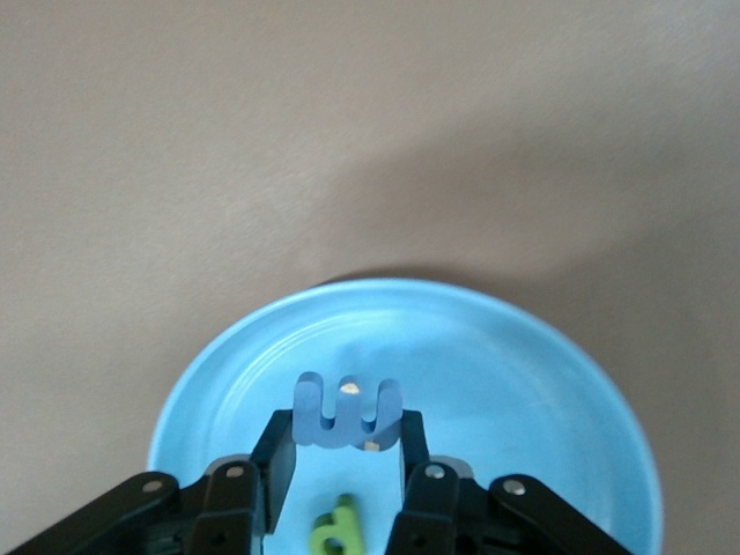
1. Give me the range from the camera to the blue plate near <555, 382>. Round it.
17 cm
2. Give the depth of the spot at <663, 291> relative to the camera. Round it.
17 cm
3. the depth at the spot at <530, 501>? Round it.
10 cm
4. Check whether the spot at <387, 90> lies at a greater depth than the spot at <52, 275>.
no
